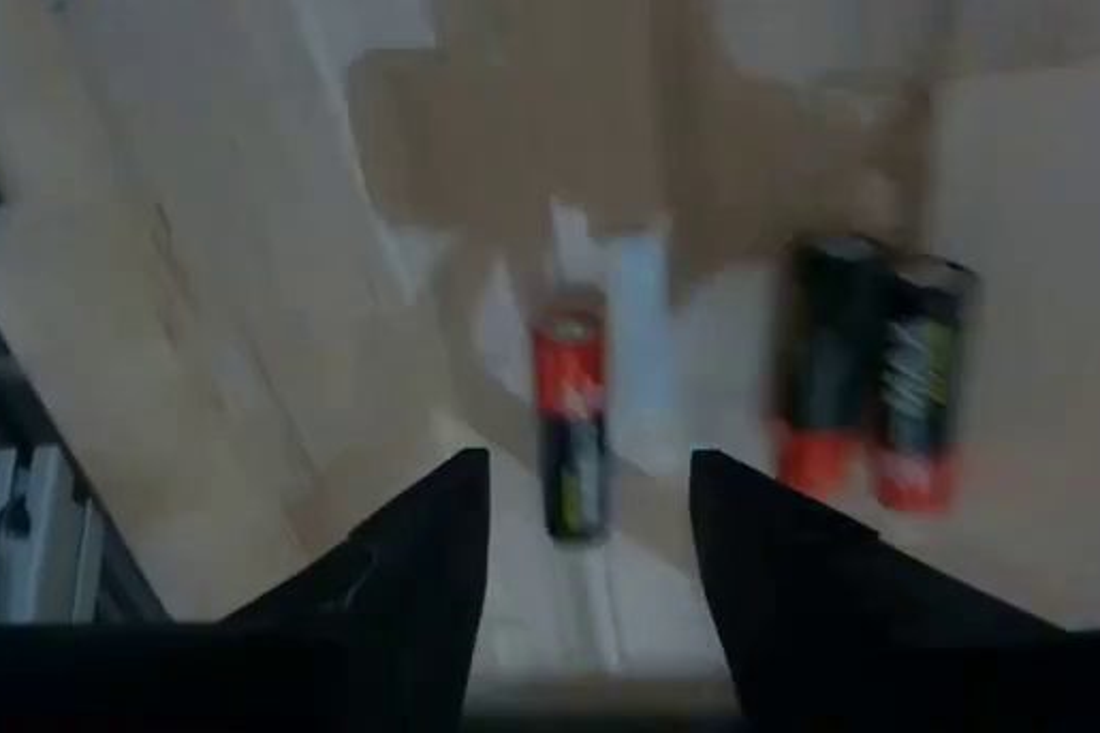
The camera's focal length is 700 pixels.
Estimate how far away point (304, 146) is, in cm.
12.0
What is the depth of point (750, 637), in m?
0.082
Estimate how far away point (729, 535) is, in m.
0.087
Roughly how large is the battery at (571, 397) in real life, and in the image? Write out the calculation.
True span ≈ 4.6 cm
Endpoints: (567, 308), (578, 541)
Span in the image = √((578 - 567)² + (541 - 308)²) = 233 px
